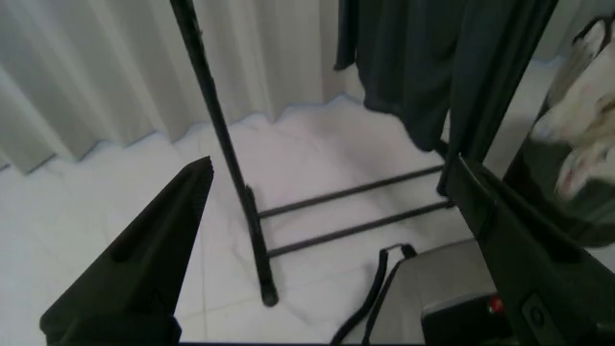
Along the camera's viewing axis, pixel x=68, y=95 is 109 cm out.
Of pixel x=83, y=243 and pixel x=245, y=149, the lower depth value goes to pixel x=83, y=243.
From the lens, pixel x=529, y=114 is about 128 cm away.
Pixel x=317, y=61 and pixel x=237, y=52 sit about 31 cm from each other.
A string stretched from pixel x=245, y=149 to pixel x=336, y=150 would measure 35 cm.
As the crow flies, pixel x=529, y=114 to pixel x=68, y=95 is 177 cm.
